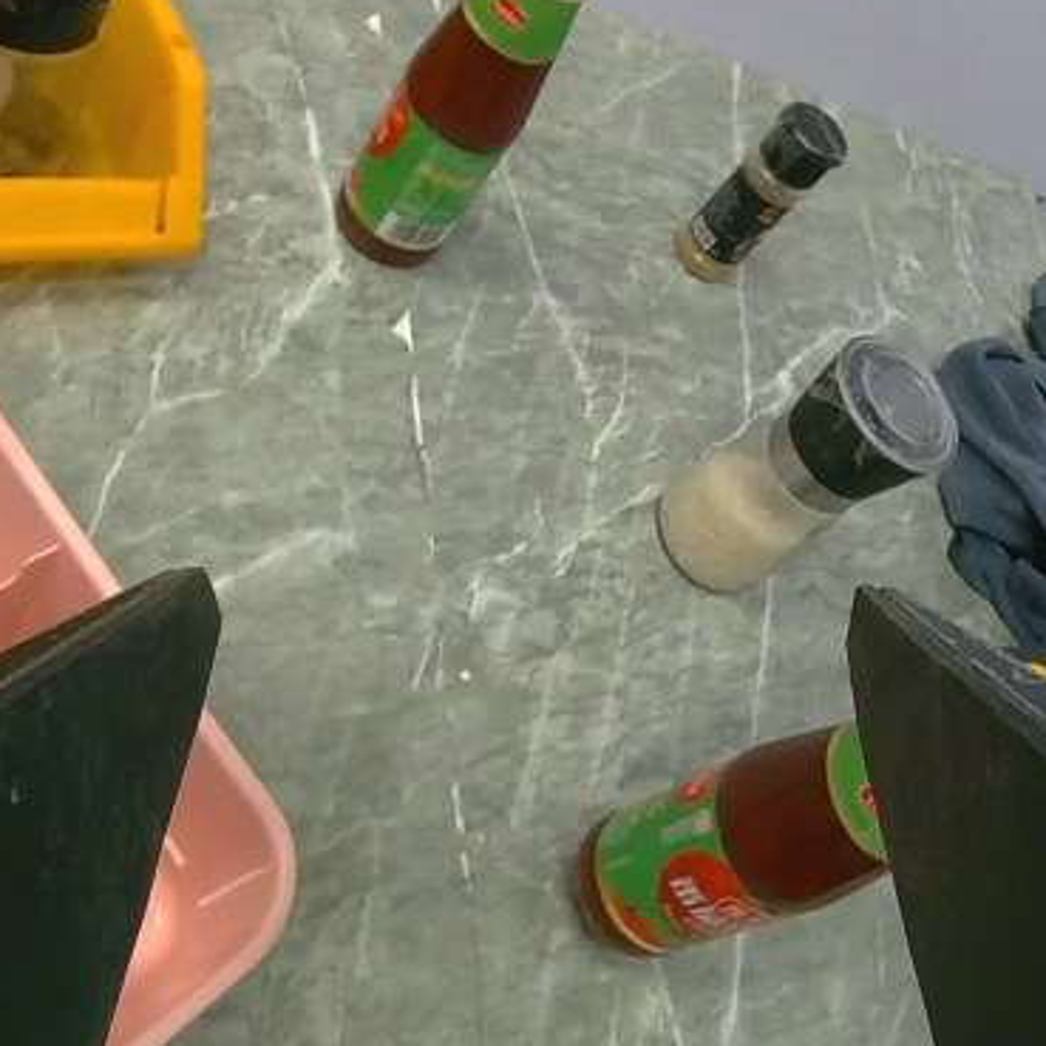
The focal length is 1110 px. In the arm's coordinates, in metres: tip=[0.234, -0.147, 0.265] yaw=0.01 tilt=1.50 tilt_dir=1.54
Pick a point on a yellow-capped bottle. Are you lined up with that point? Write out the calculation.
Yellow-capped bottle: pixel (460, 103)
Where the gripper would land if lowered straight down: (101, 936)
Offset right in the image ≈ 0.039 m
Offset up in the image ≈ 0.296 m
Image right, in the arm's axes = (cos(yaw), sin(yaw)) = (cos(0.01), sin(0.01)) = (1.000, 0.010)
Image up, in the arm's axes = (-sin(yaw), cos(yaw)) = (-0.010, 1.000)
Move = offset right × image right + offset up × image up = 0.039 × (1.000, 0.010) + 0.296 × (-0.010, 1.000) = (0.036, 0.296) m
Target = tip + move = (0.234, -0.147) + (0.036, 0.296) = (0.270, 0.149) m
Distance to move = √(0.036² + 0.296²) = 0.298 m
Lined up (within 0.02 m)? 0.298 ≥ 0.02, so no
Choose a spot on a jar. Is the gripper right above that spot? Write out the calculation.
Jar: pixel (871, 423)
Where the gripper would land if lowered straight down: (101, 936)
Offset right in the image ≈ 0.208 m
Offset up in the image ≈ 0.188 m
Image right, in the arm's axes = (cos(yaw), sin(yaw)) = (cos(0.01), sin(0.01)) = (1.000, 0.010)
Image up, in the arm's axes = (-sin(yaw), cos(yaw)) = (-0.010, 1.000)
Move = offset right × image right + offset up × image up = 0.208 × (1.000, 0.010) + 0.188 × (-0.010, 1.000) = (0.206, 0.190) m
Target = tip + move = (0.234, -0.147) + (0.206, 0.190) = (0.440, 0.043) m
Distance to move = √(0.206² + 0.190²) = 0.280 m
Lined up (within 0.02 m)? 0.280 ≥ 0.02, so no
